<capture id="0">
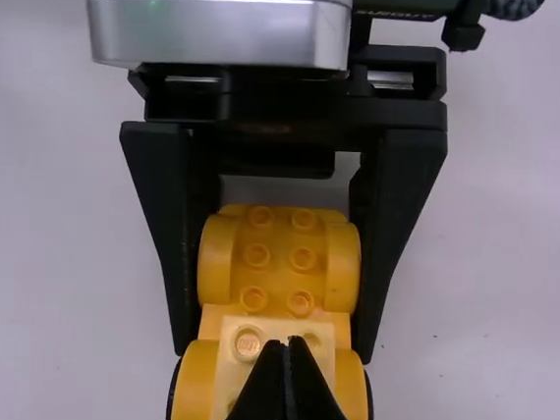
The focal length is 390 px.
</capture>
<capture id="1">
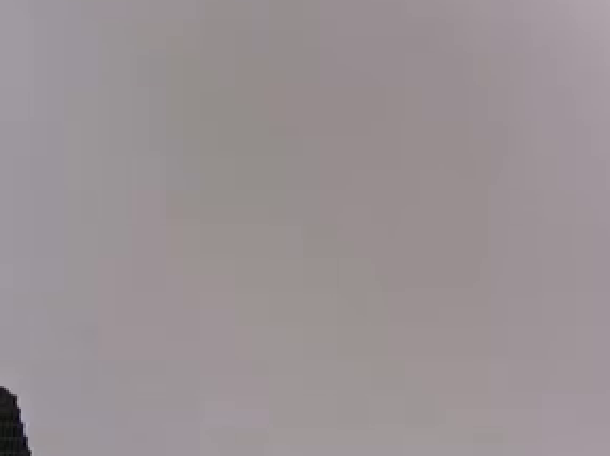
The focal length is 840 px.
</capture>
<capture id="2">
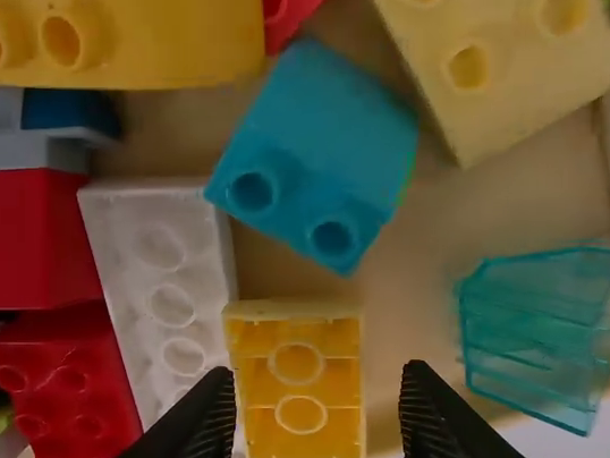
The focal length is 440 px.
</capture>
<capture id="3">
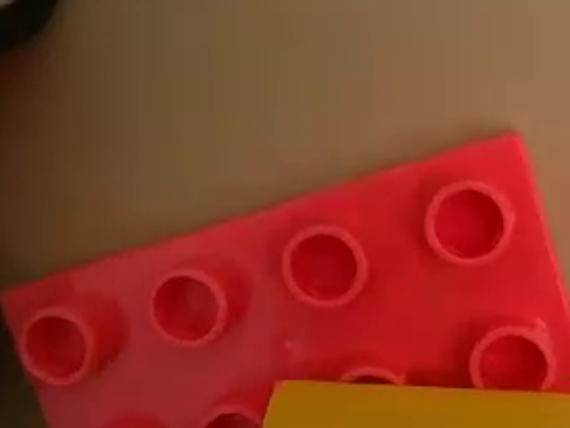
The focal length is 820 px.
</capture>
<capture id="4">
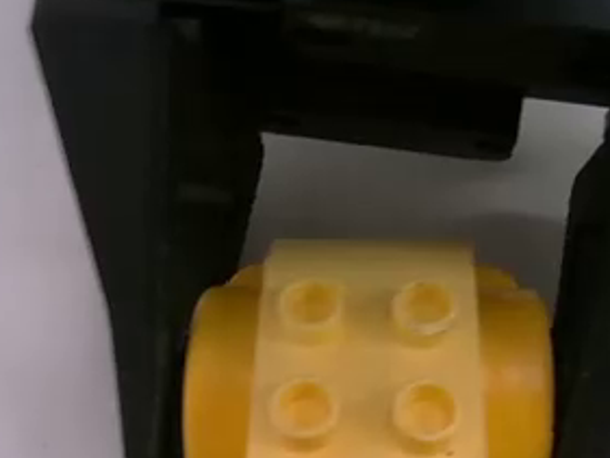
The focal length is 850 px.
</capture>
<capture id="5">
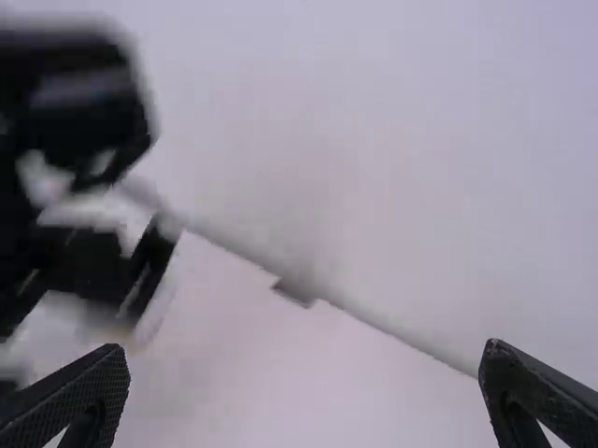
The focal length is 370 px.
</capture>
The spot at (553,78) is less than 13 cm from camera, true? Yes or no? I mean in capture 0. no
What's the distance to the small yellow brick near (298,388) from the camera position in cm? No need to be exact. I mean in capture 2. 11
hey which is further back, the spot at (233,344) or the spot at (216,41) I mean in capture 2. spot at (233,344)
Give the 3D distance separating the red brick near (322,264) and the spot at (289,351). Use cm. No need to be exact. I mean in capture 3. 1
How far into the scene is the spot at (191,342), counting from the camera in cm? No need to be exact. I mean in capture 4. 13
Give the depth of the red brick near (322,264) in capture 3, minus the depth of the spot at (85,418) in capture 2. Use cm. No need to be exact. -3
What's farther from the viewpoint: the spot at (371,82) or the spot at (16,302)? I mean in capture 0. spot at (16,302)
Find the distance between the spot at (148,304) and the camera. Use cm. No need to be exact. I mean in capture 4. 13
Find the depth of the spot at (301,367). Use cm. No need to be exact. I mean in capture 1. 23
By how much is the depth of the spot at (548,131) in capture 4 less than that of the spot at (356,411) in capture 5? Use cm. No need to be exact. 21
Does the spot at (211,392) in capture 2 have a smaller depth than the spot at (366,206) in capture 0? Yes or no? yes
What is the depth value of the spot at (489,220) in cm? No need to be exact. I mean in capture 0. 18
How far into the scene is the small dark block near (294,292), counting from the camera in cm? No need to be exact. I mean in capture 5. 55
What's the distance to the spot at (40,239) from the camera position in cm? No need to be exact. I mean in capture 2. 9
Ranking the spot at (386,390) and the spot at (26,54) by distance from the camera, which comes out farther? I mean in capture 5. spot at (386,390)
